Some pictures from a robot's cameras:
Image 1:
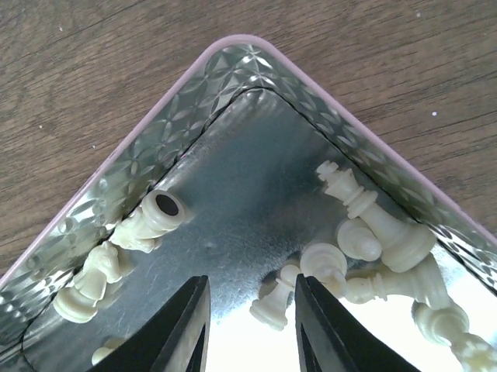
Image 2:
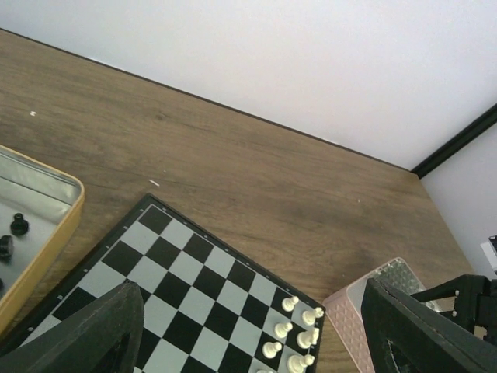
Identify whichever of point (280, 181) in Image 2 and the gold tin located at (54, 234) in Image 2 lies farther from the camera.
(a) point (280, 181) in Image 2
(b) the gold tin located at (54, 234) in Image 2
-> (a)
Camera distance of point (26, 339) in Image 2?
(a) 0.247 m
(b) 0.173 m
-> (a)
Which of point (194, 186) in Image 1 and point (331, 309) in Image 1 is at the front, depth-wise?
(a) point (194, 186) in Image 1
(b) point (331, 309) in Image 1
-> (b)
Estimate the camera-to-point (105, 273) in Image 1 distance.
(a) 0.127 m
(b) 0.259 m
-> (a)
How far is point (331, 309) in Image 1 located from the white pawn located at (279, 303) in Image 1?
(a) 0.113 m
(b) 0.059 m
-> (b)
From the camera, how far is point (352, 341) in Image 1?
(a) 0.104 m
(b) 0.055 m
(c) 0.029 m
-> (b)
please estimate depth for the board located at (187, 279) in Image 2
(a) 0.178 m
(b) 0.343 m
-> (b)
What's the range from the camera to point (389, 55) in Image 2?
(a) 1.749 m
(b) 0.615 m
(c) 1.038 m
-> (b)
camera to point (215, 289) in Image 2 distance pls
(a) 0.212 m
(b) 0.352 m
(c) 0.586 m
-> (b)
